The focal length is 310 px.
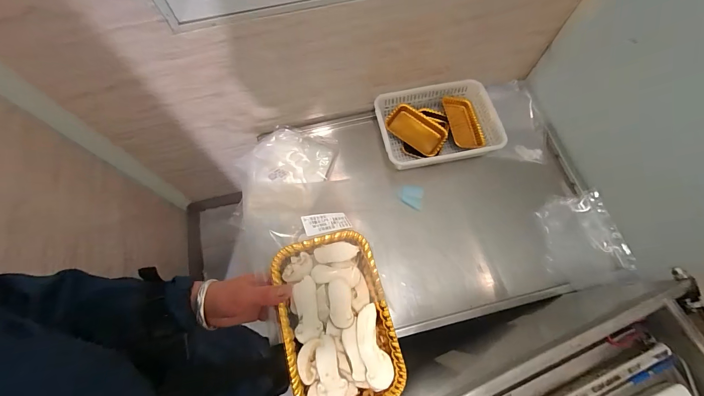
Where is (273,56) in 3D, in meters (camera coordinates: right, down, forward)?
(-0.191, -0.344, 0.753)

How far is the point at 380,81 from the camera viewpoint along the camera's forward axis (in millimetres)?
916

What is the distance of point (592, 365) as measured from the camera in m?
0.499

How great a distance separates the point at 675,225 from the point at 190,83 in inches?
51.14

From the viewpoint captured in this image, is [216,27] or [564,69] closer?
[216,27]

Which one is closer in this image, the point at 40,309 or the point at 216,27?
the point at 40,309

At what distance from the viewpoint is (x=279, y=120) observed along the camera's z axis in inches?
38.06

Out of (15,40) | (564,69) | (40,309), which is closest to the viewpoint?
(40,309)

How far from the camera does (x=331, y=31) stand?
734 mm

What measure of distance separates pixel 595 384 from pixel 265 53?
0.888 metres

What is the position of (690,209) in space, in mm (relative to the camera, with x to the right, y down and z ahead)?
(883, 30, 810)

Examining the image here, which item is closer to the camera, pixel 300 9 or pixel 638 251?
pixel 300 9

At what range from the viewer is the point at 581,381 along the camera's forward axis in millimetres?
481

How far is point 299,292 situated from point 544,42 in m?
1.008

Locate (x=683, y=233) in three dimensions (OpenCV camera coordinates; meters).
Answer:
(0.858, 0.092, 0.804)

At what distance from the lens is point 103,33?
1.944 ft

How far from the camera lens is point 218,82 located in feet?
2.546

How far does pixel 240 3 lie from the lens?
0.613 meters

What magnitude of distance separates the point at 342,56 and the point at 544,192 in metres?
0.701

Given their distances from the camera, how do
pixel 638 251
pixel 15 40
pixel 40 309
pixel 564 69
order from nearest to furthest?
1. pixel 40 309
2. pixel 15 40
3. pixel 638 251
4. pixel 564 69

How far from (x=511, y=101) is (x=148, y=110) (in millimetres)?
1102

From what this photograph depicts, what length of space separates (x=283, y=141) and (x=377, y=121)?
30.6 centimetres

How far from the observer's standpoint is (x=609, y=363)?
490 mm
